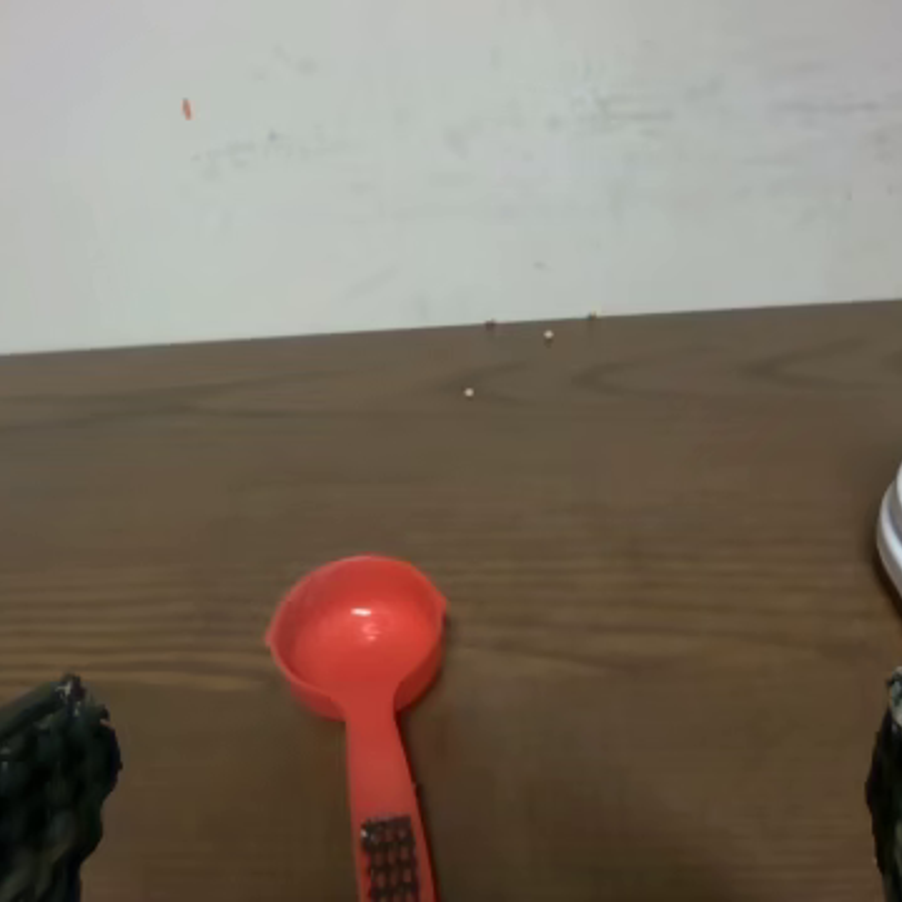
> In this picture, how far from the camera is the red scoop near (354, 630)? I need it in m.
0.322 meters.
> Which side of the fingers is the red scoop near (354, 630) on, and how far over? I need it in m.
0.056 meters left.
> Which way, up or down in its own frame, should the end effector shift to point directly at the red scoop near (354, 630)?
Down.
